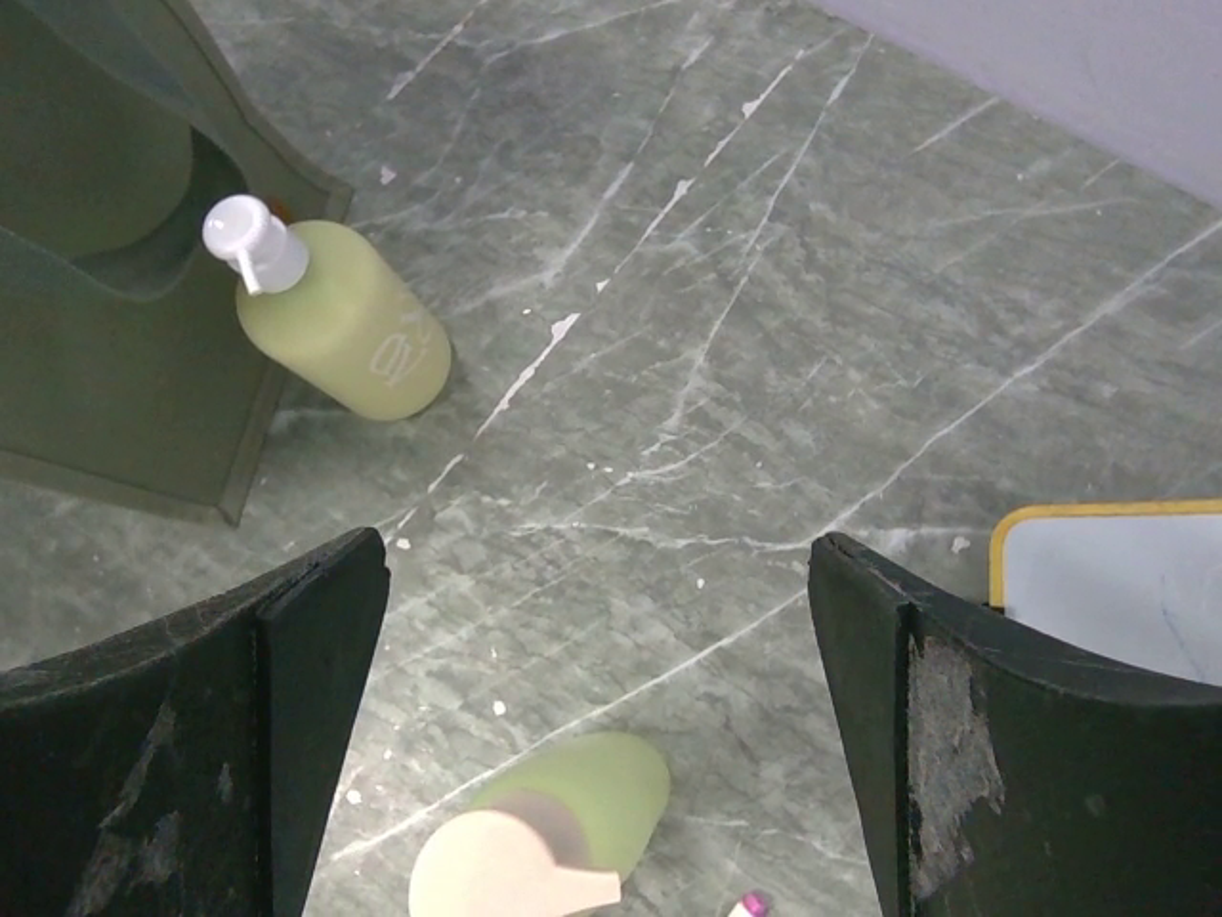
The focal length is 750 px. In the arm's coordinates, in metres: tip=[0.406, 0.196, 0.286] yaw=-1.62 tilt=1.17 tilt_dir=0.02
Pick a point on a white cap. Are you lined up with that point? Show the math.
White cap: pixel (243, 234)
Where the gripper would land if it went straight down: (695, 623)
Offset right in the image ≈ -0.179 m
Offset up in the image ≈ 0.152 m
Image right, in the arm's axes = (cos(yaw), sin(yaw)) = (cos(-1.62), sin(-1.62)) = (-0.049, -0.999)
Image up, in the arm's axes = (-sin(yaw), cos(yaw)) = (0.999, -0.049)
Move = offset right × image right + offset up × image up = -0.179 × (-0.049, -0.999) + 0.152 × (0.999, -0.049) = (0.161, 0.171) m
Target = tip + move = (0.406, 0.196) + (0.161, 0.171) = (0.567, 0.367) m
Distance to move = √(0.161² + 0.171²) = 0.235 m
Lined up (within 0.02 m)? 0.235 ≥ 0.02, so no
